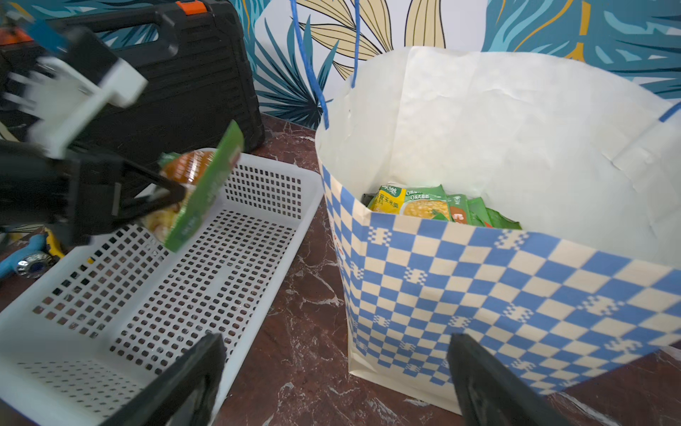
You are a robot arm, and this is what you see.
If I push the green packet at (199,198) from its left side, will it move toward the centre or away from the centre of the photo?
Toward the centre
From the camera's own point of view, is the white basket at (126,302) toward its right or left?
Left
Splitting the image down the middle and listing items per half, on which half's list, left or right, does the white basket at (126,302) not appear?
Right
